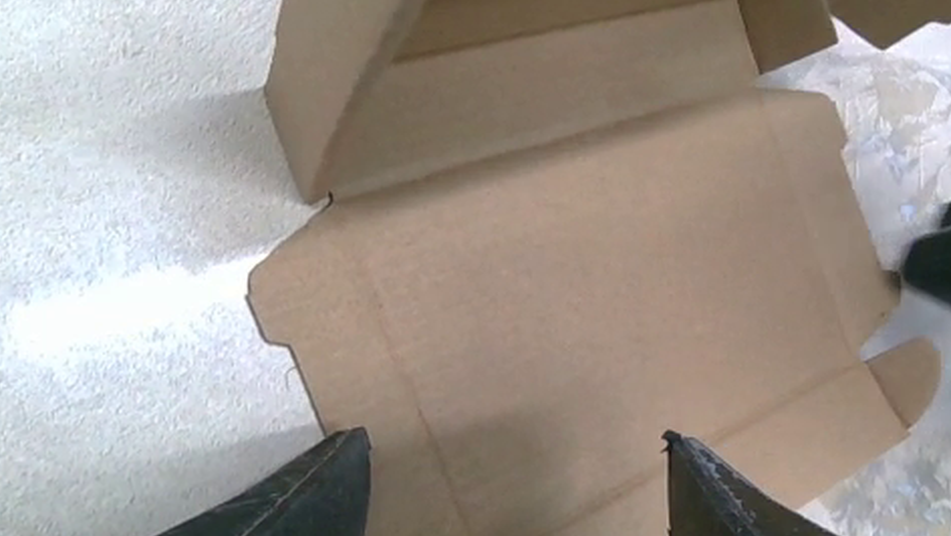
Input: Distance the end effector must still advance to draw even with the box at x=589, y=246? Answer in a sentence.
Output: To be level with the box at x=589, y=246, the gripper must still advance 5.6 centimeters.
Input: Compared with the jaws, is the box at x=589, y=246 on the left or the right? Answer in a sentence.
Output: To bring the tool in line with the box at x=589, y=246, nudge it right.
